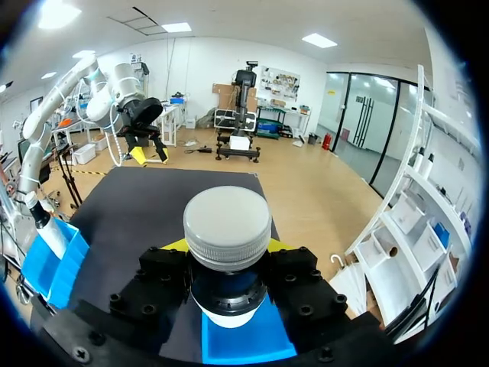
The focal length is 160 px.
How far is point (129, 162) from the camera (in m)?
2.081
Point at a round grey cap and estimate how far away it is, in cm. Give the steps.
Location: (227, 222)
Edges: (184, 228), (270, 228)
Apparent span = 270 - 184 = 86 px
Physical span ~ 4.0 cm
Depth = focal length * physical span / apparent span = 160 * 4.0 / 86 = 7.4 cm
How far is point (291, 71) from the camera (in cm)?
353.5
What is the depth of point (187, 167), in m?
2.227
